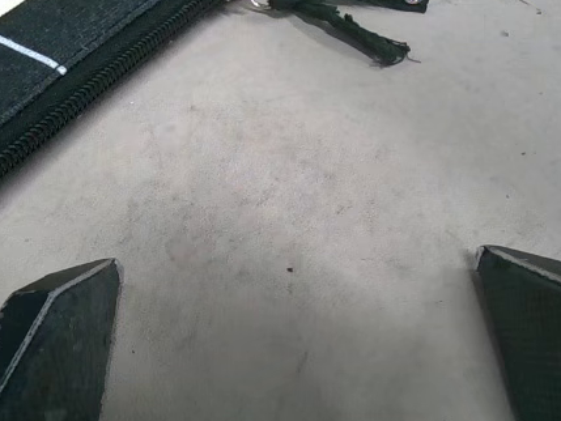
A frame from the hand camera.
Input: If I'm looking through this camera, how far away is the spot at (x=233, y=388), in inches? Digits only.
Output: 3.6
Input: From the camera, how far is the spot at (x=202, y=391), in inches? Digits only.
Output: 3.6
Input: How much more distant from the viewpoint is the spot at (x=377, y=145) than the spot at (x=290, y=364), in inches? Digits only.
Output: 1.2
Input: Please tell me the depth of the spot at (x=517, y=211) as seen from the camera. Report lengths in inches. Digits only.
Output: 4.5
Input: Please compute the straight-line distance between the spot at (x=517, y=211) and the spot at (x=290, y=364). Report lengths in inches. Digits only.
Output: 2.4
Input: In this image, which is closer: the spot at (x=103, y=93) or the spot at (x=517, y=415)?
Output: spot at (x=517, y=415)
